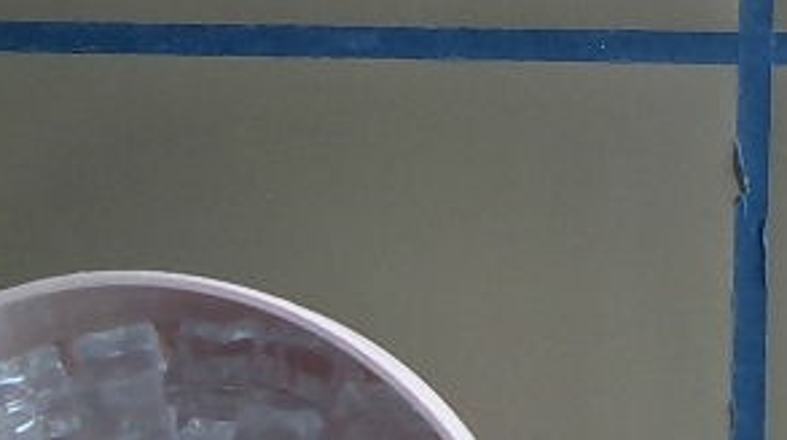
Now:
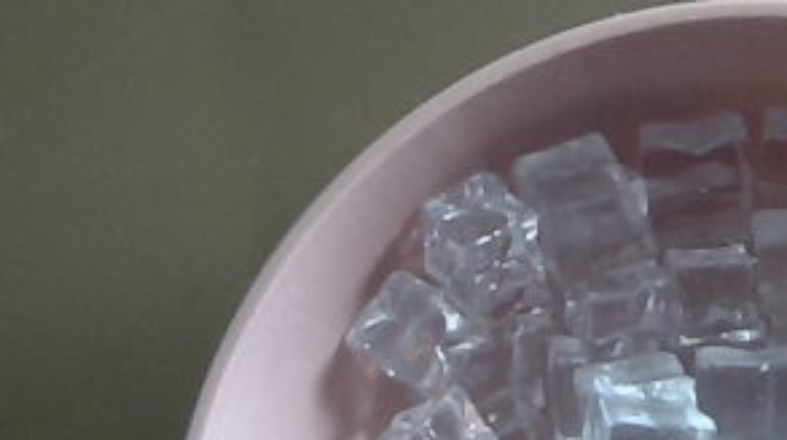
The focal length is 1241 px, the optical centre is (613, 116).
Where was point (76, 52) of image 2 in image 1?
out of view
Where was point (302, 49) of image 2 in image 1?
out of view
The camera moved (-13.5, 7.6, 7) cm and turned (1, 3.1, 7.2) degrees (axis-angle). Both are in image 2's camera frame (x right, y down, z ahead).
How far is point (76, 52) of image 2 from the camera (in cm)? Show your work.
Same point in image 1: out of view, so can't triangulate
Depth by eye ≈ 31.6 cm
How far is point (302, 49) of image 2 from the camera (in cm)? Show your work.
Same point in image 1: out of view, so can't triangulate
Depth by eye ≈ 31.4 cm
